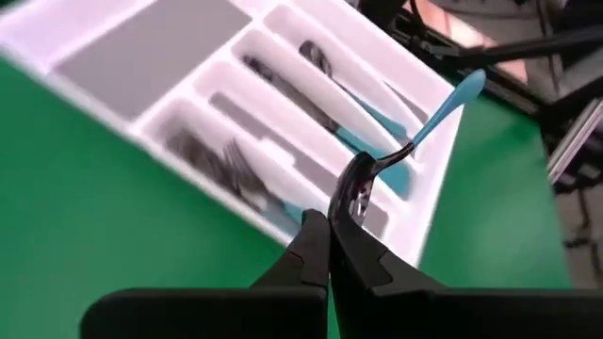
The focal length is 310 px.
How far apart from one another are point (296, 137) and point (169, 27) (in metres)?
0.178

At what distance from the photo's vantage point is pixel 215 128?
28.2cm

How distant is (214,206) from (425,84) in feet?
1.053

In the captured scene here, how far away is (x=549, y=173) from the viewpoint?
19.42 inches

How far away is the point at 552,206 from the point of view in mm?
464

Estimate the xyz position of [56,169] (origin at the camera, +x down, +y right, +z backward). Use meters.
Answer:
(-0.002, -0.196, -0.238)

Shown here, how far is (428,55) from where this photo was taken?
475 millimetres

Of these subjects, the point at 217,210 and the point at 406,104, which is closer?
the point at 217,210

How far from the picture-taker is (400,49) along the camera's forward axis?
16.01 inches

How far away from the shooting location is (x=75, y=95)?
0.244m

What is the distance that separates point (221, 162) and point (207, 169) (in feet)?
0.049

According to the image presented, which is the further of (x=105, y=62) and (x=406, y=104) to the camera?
(x=406, y=104)

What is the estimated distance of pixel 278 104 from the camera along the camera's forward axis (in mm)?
311

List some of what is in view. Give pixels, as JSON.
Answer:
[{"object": "blue-handled utensil", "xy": [443, 105]}]

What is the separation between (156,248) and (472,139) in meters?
0.436

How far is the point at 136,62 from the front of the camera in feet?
0.962

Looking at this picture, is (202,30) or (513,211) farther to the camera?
(513,211)

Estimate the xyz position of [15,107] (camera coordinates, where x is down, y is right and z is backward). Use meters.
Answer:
(-0.052, -0.233, -0.243)
